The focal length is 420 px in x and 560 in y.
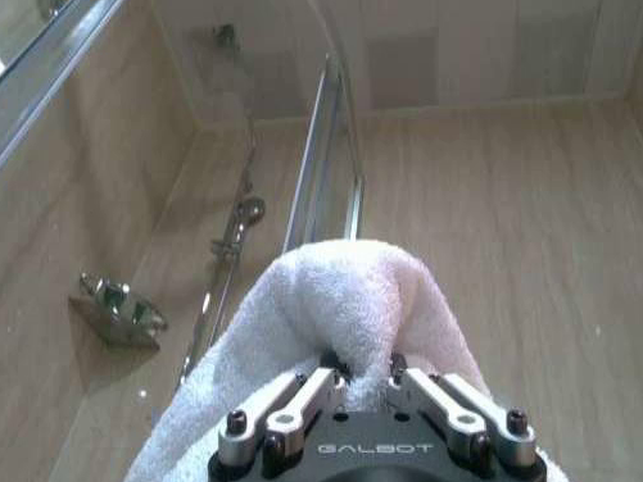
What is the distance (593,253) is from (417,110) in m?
0.83

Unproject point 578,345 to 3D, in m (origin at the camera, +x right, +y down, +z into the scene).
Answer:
(0.762, 0.233, 1.208)

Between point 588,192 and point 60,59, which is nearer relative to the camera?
point 60,59

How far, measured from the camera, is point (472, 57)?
1677 mm

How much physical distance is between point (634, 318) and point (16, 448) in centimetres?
179.9

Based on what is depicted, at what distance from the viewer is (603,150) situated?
1570mm

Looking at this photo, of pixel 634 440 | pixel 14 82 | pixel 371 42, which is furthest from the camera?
pixel 371 42

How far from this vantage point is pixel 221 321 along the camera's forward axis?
4.864ft

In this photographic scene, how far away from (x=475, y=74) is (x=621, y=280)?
2.675ft

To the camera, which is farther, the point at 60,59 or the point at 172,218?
the point at 172,218

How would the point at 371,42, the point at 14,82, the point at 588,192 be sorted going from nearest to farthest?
the point at 14,82 → the point at 588,192 → the point at 371,42

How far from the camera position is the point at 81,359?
140.3 cm

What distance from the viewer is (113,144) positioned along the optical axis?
153.1 centimetres

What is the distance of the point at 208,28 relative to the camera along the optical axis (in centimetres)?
171.3

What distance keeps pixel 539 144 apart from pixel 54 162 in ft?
5.69

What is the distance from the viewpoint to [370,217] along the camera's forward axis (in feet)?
5.27

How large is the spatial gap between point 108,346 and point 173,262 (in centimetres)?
31.7

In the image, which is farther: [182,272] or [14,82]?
[182,272]

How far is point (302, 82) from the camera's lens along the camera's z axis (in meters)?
1.79

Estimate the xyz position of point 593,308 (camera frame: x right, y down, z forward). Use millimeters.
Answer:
(844, 157, 1257)

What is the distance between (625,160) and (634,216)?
0.721 ft

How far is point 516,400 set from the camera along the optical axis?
116.2cm

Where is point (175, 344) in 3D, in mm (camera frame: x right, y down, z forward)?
(-500, 264, 1465)
